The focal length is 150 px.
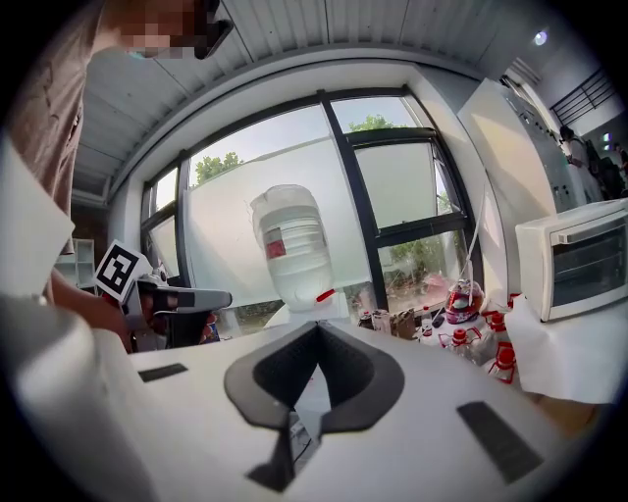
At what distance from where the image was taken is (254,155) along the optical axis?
3.859 ft

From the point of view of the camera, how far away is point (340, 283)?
107.0 cm

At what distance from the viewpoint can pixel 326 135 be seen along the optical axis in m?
1.115

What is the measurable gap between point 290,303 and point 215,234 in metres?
1.121

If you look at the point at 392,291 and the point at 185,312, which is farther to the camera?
the point at 392,291

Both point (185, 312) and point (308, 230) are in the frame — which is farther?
point (308, 230)

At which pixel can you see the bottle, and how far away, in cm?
[292, 245], 49.3 cm

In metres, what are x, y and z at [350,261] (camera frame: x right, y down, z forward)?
(0.249, 0.089, 1.065)

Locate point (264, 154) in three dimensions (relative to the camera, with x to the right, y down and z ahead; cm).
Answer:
(-46.6, -85.0, 116.5)

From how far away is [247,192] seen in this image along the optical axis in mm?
1167

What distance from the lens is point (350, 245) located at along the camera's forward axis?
3.496ft

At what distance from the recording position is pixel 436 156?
1.009 metres

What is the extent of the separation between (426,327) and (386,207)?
881 mm

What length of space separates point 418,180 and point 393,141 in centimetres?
39.6

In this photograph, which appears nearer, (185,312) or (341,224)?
(185,312)

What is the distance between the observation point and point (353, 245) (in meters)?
1.063

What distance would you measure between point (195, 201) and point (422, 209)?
6.974ft

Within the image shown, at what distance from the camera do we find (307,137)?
113.1cm
